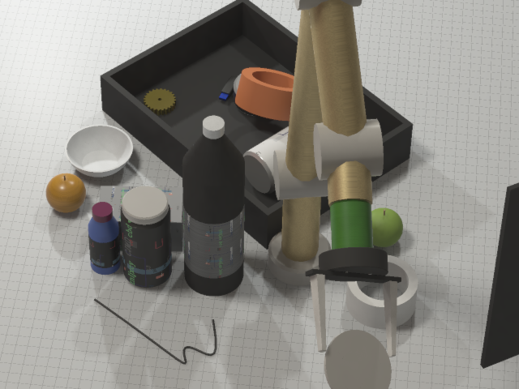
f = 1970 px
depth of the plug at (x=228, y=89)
~3.18 m
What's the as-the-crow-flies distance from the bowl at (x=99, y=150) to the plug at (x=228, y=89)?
~0.24 m
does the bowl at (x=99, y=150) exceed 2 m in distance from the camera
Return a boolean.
true
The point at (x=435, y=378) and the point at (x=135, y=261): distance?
~0.46 m
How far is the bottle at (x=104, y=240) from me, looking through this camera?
~2.86 m
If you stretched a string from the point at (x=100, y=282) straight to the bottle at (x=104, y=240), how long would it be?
~0.08 m
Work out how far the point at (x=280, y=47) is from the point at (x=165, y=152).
~0.29 m
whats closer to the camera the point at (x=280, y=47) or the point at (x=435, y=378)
the point at (x=435, y=378)
